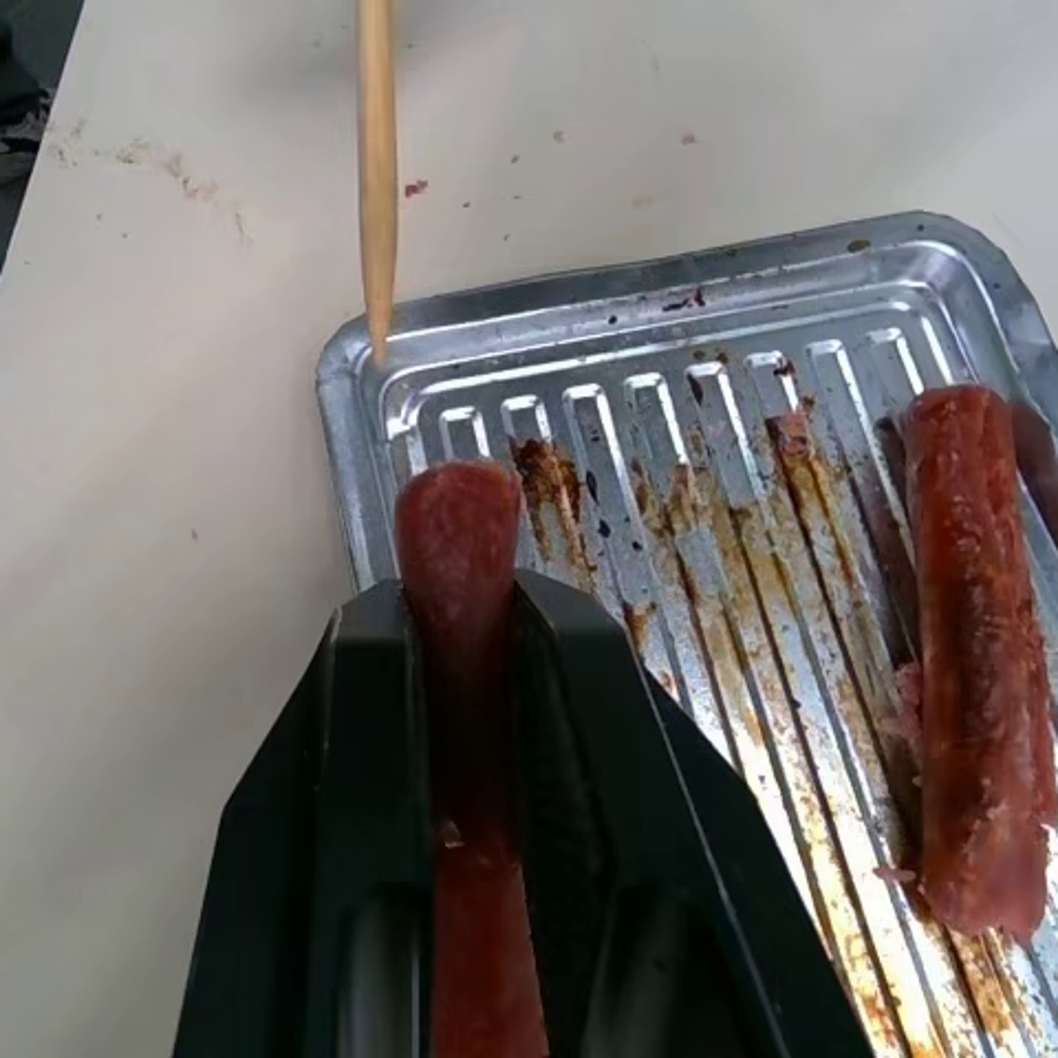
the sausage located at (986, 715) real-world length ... 95 mm
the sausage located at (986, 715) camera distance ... 144 mm
